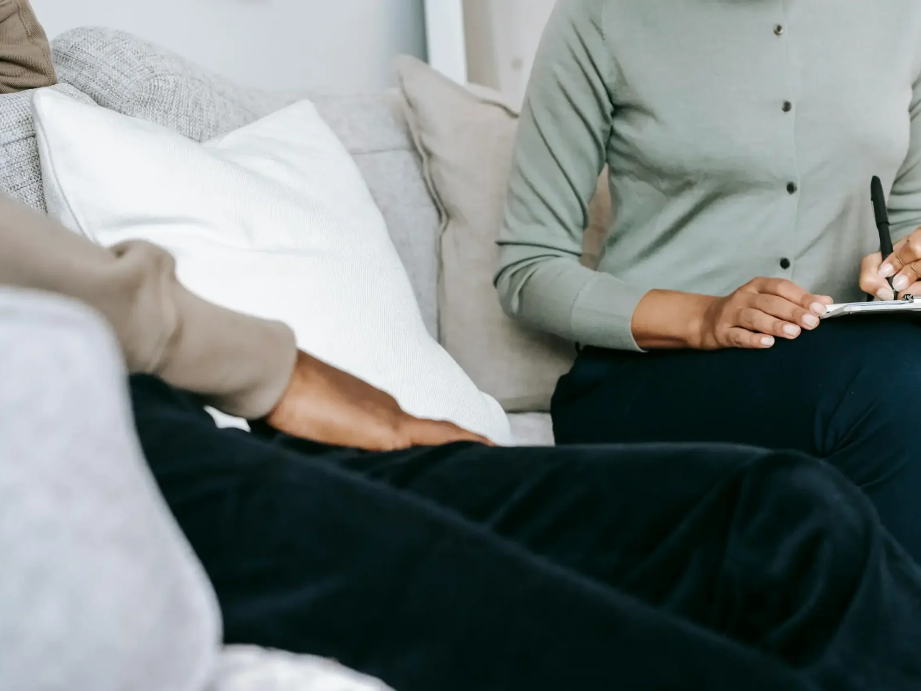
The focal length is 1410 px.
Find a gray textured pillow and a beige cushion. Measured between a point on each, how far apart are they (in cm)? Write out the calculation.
Gray textured pillow: pixel (236, 104), depth ≈ 171.1 cm
Beige cushion: pixel (473, 231), depth ≈ 180.1 cm
Difference across the image ≈ 31.9 cm
Depth difference = 180.1 - 171.1 = 9.0 cm
Total distance = √(difference across the image² + depth difference²) = √(31.9² + 9.0²) = 33.1 cm
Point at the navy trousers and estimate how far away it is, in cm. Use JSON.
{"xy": [896, 438], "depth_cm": 134.8}
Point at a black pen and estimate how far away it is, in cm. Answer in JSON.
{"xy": [881, 224], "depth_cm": 156.4}
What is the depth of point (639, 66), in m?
1.605
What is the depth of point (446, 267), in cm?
180.2
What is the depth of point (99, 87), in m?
1.587
